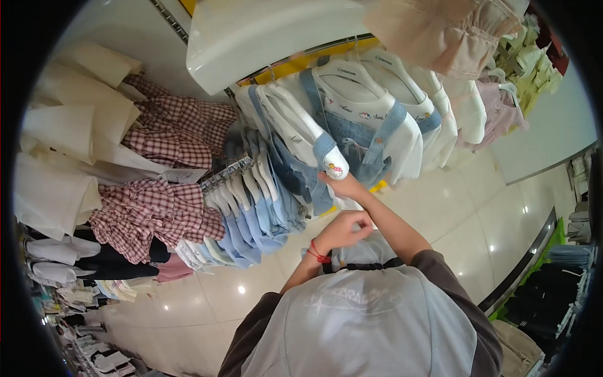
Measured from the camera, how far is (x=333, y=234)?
1.258ft

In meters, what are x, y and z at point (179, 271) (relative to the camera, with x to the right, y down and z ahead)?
(-0.902, 0.521, 1.064)

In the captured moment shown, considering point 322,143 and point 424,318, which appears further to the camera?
point 322,143

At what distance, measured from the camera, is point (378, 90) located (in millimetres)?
290

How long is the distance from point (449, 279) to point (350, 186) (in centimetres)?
27.1

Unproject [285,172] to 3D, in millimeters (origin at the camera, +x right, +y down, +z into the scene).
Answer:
(-86, -93, 713)

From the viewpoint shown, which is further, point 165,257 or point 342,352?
point 165,257

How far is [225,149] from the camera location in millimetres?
623

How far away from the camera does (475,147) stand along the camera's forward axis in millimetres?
701

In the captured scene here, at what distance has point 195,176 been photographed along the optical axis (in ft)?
1.328

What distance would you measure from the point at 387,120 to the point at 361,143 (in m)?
0.135

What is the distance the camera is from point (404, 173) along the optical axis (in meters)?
0.458

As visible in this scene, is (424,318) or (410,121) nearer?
(424,318)

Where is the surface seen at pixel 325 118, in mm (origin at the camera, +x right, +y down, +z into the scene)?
(41, -190, 442)

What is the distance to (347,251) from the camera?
1.444 ft

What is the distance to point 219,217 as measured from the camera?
396 millimetres

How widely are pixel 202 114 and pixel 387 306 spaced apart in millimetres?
543

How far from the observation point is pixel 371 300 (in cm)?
24.2

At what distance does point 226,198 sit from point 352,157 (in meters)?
0.389

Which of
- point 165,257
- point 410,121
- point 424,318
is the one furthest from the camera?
point 165,257

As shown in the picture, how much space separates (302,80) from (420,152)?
0.991 feet

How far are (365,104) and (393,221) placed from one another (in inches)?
9.54

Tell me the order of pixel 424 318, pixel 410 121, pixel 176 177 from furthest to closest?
pixel 176 177 > pixel 410 121 > pixel 424 318
